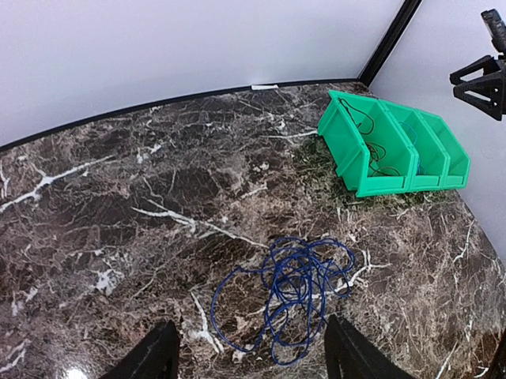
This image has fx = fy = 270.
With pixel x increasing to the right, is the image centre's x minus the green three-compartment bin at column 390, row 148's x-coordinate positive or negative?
Negative

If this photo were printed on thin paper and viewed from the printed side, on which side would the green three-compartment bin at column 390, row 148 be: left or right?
Right

